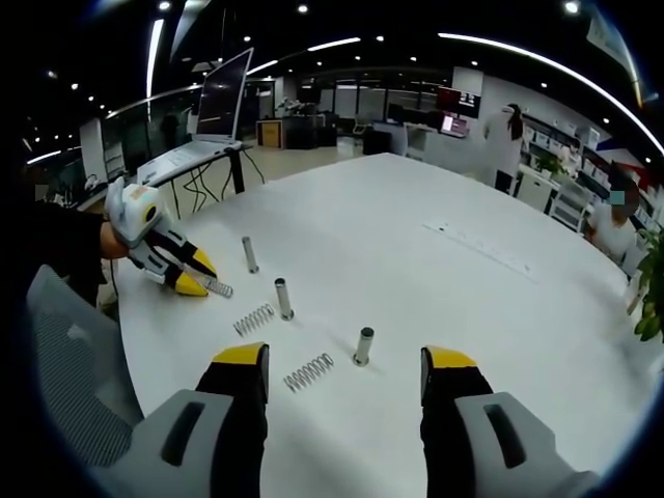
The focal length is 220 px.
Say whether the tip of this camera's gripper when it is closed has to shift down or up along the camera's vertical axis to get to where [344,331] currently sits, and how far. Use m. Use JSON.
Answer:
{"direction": "down", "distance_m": 0.028}

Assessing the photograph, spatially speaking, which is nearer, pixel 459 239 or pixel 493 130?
pixel 459 239

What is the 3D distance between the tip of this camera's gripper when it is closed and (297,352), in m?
0.12

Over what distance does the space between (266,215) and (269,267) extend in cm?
17.7

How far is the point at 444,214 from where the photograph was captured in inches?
19.85

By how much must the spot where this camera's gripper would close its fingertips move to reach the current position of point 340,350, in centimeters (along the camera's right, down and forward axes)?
(-0.4, 4.3, 9.8)

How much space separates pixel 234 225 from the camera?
420 mm

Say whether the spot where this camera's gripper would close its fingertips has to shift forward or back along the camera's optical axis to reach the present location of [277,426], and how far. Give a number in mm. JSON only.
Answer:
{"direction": "forward", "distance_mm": 24}

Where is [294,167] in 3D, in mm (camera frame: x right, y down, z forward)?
(-770, -1425, 3391)

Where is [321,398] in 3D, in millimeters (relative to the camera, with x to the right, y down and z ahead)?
(-19, 140, 178)

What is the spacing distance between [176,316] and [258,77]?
6799 millimetres

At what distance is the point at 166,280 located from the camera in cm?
22.7

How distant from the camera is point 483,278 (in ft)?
1.05

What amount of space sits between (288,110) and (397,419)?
229.25 inches

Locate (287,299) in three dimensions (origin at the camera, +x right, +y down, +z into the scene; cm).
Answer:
(-5.9, 5.1, 23.8)

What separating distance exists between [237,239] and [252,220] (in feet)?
0.23

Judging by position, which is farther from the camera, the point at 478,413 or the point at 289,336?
the point at 289,336

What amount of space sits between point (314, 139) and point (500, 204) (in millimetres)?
4876

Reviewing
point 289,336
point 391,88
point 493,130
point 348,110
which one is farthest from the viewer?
point 348,110

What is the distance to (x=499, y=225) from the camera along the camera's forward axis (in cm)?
48.7

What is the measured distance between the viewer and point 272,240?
0.38 meters

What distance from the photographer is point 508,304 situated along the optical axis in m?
0.27

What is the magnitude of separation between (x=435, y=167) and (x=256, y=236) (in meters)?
0.87

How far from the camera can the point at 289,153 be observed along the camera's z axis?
436.3cm

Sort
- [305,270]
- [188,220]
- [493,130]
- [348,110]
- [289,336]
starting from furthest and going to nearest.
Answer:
[348,110]
[493,130]
[188,220]
[305,270]
[289,336]

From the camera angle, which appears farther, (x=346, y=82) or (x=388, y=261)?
(x=346, y=82)

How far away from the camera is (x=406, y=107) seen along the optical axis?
455.3 cm
